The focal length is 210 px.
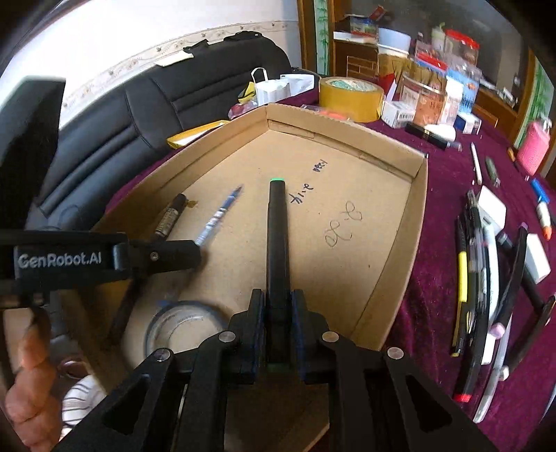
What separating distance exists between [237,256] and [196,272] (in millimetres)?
32

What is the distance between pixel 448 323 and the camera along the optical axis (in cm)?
11.3

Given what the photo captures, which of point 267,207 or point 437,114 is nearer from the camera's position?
point 267,207

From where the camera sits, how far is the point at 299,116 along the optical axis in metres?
0.226

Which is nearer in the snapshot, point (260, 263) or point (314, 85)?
point (260, 263)

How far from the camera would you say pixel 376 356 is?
2.56 inches

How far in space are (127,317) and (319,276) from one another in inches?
5.74

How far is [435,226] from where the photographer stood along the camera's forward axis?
0.531 feet

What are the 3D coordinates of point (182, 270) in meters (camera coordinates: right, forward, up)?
(-0.068, 0.146, -0.023)

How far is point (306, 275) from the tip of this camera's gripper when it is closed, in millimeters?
26

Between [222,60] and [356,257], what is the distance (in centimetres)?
123.8

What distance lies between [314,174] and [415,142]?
19.2cm

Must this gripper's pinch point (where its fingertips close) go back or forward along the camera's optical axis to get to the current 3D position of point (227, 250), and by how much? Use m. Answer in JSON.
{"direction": "forward", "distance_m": 0.026}

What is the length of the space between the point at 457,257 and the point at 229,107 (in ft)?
3.782

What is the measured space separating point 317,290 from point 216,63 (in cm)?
123.0

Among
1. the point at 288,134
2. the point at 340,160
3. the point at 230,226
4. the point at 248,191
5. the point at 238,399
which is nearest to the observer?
the point at 238,399

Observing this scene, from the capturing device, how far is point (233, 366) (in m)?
0.065

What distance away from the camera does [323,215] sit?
0.555 feet

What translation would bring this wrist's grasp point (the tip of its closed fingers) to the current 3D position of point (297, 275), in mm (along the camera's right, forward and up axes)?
(14, 12, 13)

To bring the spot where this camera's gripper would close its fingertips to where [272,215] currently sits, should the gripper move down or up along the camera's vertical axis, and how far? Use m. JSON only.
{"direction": "up", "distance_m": 0.054}

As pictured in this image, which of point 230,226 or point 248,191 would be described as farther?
point 248,191

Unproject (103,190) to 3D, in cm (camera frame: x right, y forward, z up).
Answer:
(-76.2, 70.0, 21.8)

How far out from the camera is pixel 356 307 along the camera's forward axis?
0.126 metres

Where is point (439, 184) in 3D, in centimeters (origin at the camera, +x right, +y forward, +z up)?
(19.7, 19.2, 6.6)

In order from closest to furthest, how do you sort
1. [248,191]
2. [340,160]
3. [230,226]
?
[230,226], [248,191], [340,160]

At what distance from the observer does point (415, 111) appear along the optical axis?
0.243 meters

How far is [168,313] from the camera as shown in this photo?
0.368ft
